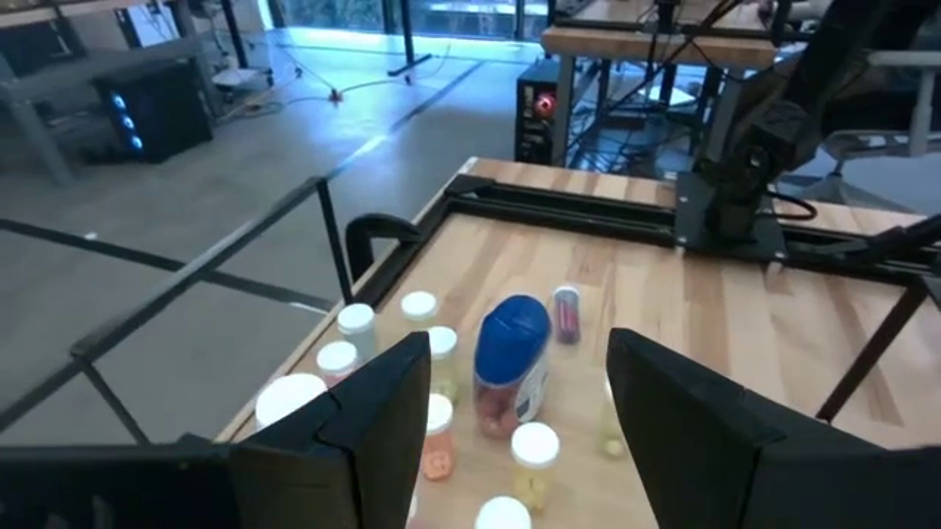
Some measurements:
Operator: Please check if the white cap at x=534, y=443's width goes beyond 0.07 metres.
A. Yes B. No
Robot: B
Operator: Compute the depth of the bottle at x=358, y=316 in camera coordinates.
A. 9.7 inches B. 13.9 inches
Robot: B
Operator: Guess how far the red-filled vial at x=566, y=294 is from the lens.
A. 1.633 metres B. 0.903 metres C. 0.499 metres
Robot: C
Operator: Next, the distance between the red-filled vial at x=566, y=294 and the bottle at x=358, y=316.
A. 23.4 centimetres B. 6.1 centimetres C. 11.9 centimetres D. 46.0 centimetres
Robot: A
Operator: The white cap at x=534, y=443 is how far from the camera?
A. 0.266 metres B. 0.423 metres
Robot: A
